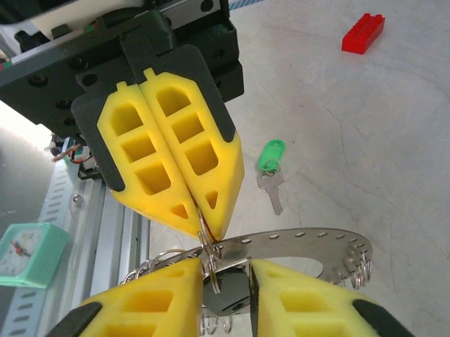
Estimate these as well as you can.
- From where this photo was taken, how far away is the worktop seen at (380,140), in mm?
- Its depth is about 293 mm.
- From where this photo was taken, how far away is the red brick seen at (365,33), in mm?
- Its depth is about 375 mm.
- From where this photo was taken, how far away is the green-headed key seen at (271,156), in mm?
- Its depth is about 309 mm.
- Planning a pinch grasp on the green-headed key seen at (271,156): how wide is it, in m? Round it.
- Just about 0.02 m.
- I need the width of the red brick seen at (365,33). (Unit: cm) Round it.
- Somewhere near 4 cm.
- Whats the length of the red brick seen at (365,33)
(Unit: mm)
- My estimate is 67 mm.
